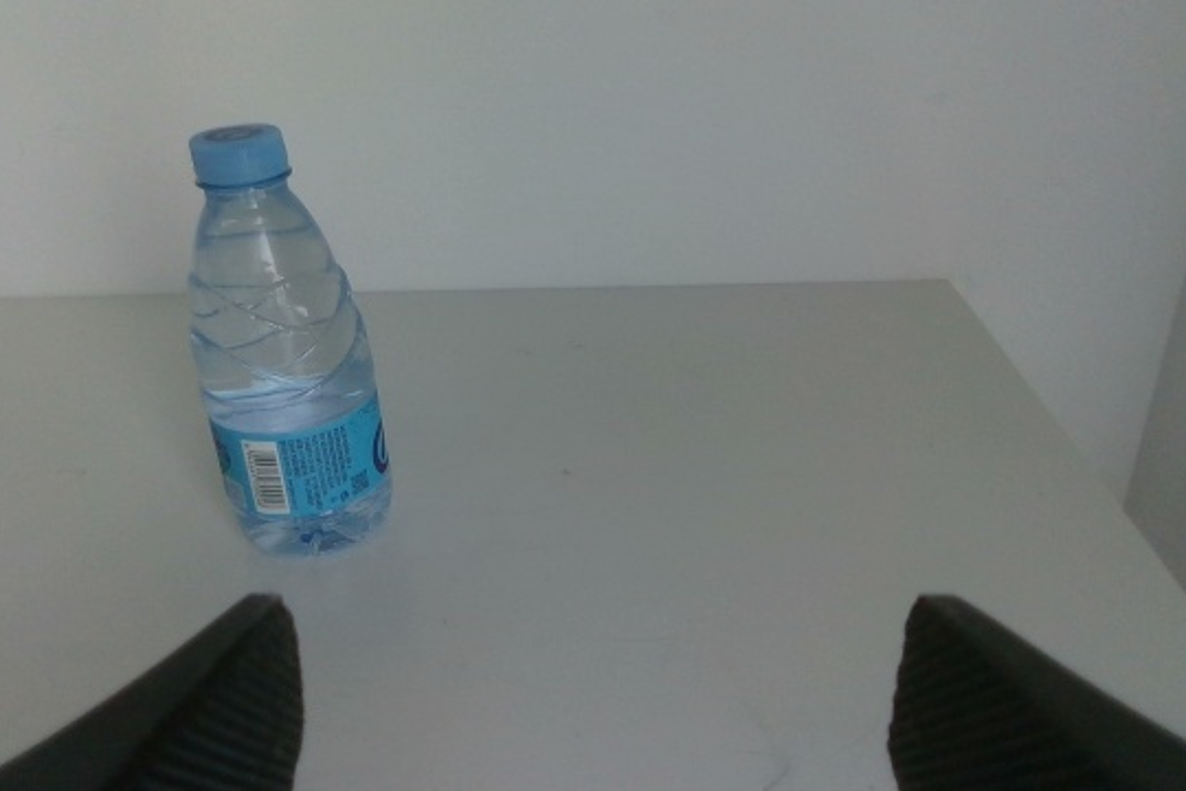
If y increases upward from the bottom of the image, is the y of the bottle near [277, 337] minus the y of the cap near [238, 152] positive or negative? negative
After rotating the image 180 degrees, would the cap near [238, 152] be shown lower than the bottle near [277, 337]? yes
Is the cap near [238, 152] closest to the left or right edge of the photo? left
